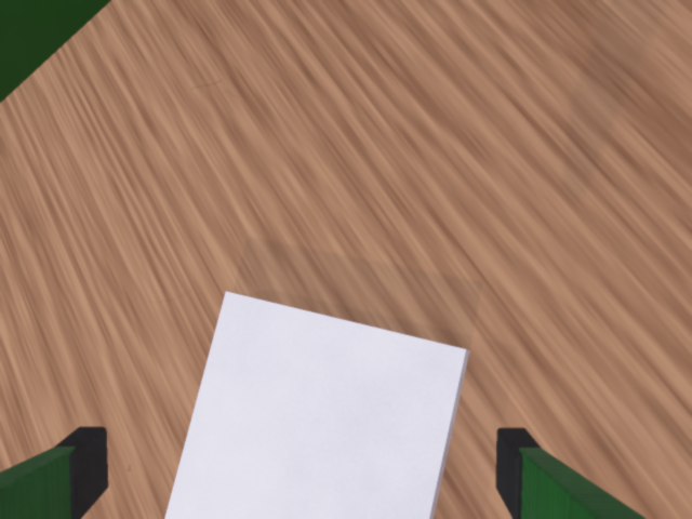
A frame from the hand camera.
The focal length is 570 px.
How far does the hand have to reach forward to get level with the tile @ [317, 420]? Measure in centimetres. Around 4.2 cm
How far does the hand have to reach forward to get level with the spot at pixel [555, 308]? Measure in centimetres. Around 3.6 cm
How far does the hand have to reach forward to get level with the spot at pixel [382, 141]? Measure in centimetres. Around 6.8 cm
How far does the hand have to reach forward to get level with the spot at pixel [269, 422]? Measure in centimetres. Around 4.7 cm
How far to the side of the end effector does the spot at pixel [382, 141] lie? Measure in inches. Right by 0.9 in
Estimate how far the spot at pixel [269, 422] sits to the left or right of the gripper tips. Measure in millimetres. Left by 14 mm
